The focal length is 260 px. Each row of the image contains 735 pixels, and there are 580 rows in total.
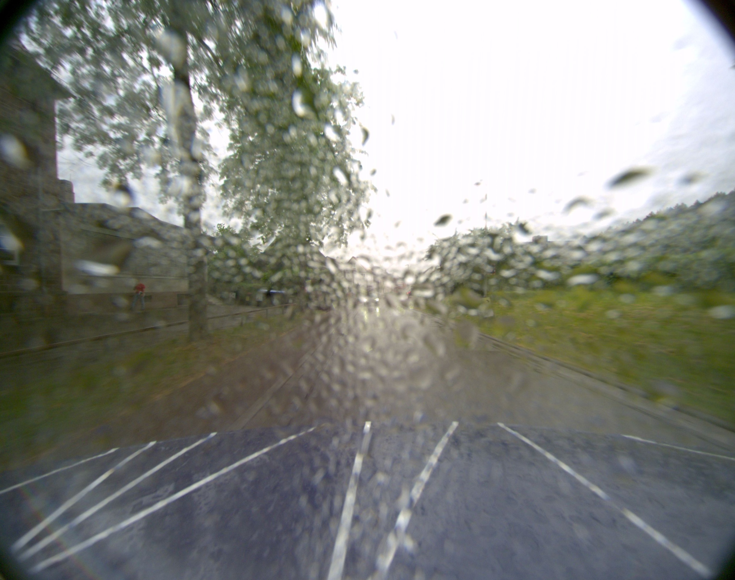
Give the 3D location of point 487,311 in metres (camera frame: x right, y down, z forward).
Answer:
(5.19, 0.81, 11.29)

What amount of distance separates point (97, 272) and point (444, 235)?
810 inches

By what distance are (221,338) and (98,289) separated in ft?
31.2

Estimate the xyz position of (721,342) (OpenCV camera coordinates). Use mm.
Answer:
(6806, 953, 4988)

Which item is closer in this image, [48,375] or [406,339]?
[48,375]

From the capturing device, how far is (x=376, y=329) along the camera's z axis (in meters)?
11.1

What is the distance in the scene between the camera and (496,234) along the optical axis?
55.3 ft

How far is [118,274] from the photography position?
43.9ft

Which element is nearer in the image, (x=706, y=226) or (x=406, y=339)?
(x=406, y=339)

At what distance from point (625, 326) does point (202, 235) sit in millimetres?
21466

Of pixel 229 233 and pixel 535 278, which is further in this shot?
pixel 229 233

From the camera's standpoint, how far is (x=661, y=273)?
1256 centimetres

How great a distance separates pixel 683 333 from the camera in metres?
5.66

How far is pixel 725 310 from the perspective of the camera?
6.48 meters

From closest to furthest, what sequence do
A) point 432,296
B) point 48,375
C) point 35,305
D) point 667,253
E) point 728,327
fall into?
point 48,375, point 728,327, point 35,305, point 667,253, point 432,296

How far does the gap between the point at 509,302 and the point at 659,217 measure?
38680 millimetres

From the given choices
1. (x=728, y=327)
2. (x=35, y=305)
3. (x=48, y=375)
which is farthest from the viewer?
(x=35, y=305)

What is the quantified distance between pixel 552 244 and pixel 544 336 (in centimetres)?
3176

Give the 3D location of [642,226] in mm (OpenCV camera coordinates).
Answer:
(38965, -9450, 36783)

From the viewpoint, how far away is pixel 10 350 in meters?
6.47

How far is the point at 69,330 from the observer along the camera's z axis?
895cm

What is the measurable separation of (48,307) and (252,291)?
12.3m

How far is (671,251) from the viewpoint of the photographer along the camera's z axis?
13.8 meters
